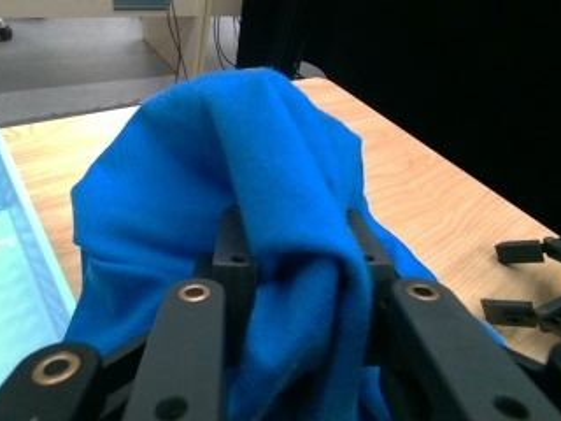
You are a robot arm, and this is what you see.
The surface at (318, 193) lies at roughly 8 cm from the camera.
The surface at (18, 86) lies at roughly 135 cm from the camera.
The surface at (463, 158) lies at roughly 116 cm from the camera.
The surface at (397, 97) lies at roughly 129 cm from the camera.
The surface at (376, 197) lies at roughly 46 cm from the camera.
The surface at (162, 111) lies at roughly 10 cm from the camera.
